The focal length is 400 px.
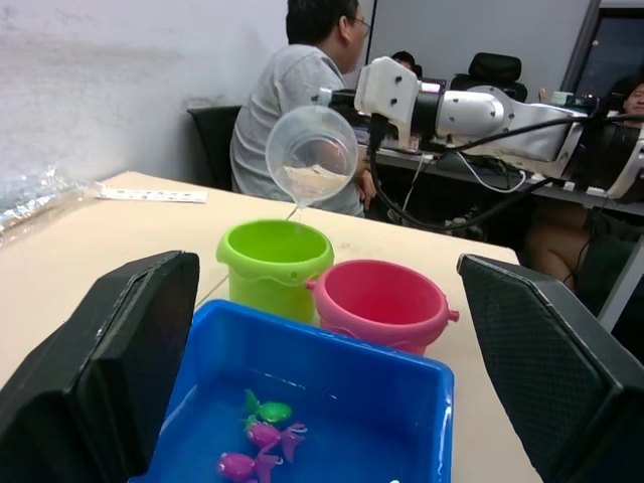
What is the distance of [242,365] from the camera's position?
30.8 cm

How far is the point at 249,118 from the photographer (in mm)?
901

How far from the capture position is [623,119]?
1.002 feet

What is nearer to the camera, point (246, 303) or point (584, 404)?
point (584, 404)

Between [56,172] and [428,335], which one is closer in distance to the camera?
[428,335]

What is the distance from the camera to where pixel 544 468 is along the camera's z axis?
65 mm

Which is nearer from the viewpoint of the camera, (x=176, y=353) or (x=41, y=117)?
(x=176, y=353)

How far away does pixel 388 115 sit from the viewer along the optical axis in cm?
35.5

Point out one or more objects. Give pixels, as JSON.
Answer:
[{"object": "clear cup", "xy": [310, 155]}]

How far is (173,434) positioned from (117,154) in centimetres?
65.8

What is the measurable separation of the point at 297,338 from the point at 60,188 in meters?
0.529

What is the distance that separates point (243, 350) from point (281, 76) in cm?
71.6

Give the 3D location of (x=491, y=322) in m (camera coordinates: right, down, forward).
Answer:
(0.036, 0.017, 0.083)

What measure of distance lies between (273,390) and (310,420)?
36 mm

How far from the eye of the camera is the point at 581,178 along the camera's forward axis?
332 mm

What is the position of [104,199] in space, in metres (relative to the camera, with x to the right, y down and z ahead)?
(-0.357, -0.070, 0.653)

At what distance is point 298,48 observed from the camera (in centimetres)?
89.8

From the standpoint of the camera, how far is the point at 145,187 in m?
0.716
